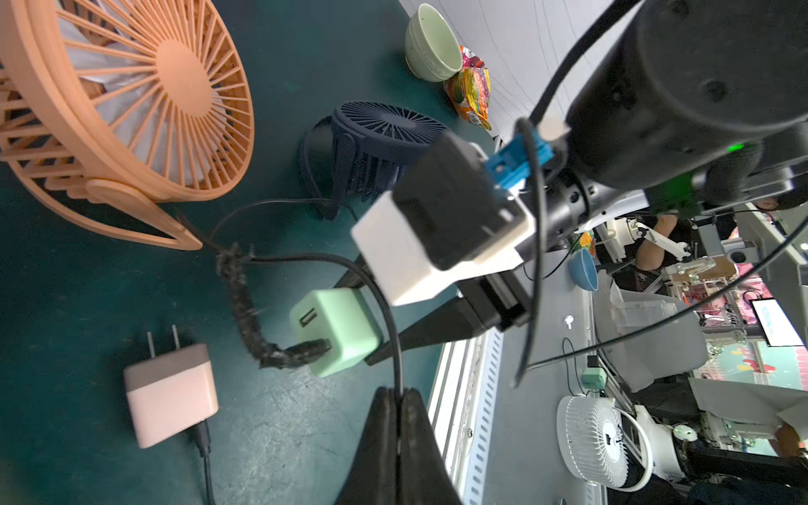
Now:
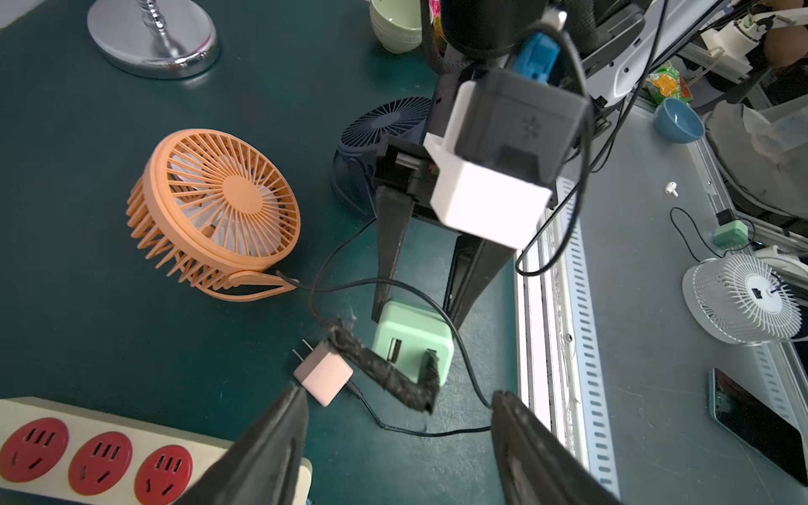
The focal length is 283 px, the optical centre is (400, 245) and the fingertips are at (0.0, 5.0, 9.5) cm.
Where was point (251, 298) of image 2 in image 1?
[112, 233]
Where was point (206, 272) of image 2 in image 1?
[48, 151]
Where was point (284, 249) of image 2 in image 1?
[209, 190]
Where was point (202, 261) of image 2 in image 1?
[50, 127]
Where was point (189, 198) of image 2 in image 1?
[86, 33]
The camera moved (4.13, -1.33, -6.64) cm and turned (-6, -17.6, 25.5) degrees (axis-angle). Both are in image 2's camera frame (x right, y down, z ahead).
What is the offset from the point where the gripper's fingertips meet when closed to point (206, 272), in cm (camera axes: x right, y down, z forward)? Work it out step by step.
In image 1: (48, 151)
Lens distortion: small, but non-square pixels can throw off triangulation
Estimated depth: about 23.4 cm
Right of the camera = (x - centre x) * depth / focal length = (206 - 400) * 23.4 / 283 = -16.0 cm
Down from the camera = (y - centre y) * depth / focal length = (272 - 245) * 23.4 / 283 = 2.2 cm
From the fingertips = (right, down, depth) - fingertips = (-16.0, 2.2, 23.4) - (0.0, 5.0, 9.5) = (-16.0, -2.8, 13.9) cm
Between the fingers? no
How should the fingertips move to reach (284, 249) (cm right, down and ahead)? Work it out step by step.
In image 1: (209, 190)
Lens distortion: small, but non-square pixels can throw off triangulation
Estimated depth: about 26.7 cm
Right of the camera = (x - centre x) * depth / focal length = (284 - 400) * 26.7 / 283 = -10.9 cm
Down from the camera = (y - centre y) * depth / focal length = (249 - 245) * 26.7 / 283 = 0.4 cm
From the fingertips = (right, down, depth) - fingertips = (-10.9, 0.4, 26.7) - (0.0, 5.0, 9.5) = (-10.9, -4.6, 17.2) cm
Between the fingers? no
